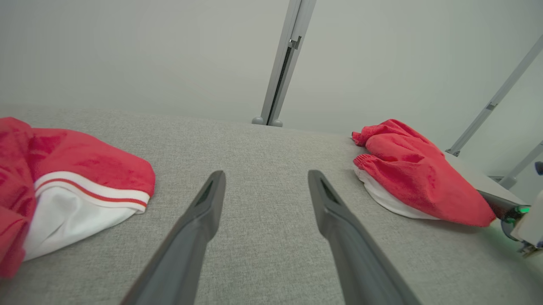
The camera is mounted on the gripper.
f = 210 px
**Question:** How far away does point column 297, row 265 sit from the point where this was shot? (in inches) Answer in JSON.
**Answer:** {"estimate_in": 6.5}

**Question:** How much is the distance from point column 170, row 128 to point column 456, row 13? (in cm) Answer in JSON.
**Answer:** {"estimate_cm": 92.4}

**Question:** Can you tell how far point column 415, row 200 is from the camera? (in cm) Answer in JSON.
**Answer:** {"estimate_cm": 23.4}

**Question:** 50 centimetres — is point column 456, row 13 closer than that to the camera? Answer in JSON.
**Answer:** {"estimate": false}

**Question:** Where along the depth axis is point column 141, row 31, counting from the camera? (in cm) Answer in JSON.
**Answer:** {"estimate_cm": 49.6}

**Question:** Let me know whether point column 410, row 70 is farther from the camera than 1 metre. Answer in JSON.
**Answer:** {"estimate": false}

